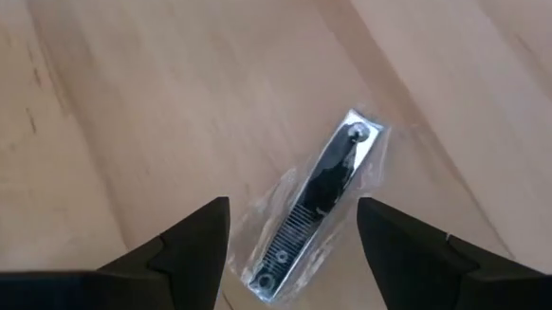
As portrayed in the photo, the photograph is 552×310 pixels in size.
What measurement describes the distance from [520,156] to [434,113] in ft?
0.120

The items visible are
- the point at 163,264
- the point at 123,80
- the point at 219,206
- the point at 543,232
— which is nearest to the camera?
the point at 163,264

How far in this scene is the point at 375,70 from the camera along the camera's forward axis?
13.5 cm

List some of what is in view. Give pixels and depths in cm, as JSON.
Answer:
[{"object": "small silver-and-black nail clipper", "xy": [318, 209], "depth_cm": 11.9}]

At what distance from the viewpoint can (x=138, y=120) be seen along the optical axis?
14.0cm

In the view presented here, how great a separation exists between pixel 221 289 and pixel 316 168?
6.3 centimetres

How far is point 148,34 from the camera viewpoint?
0.483ft

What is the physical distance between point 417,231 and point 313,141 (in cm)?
6.4

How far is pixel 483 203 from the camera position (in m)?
0.122

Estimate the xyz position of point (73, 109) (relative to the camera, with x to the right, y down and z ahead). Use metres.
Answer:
(-0.097, -0.022, 0.144)

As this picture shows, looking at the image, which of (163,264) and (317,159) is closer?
(163,264)

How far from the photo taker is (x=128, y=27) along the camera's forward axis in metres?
0.149

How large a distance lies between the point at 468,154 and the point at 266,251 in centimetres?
9.1

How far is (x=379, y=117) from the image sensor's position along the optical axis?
131 millimetres

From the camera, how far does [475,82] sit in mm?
131

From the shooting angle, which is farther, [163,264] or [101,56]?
[101,56]

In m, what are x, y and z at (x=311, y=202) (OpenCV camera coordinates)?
(0.014, 0.019, 0.120)

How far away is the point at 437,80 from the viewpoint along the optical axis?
13.2 centimetres
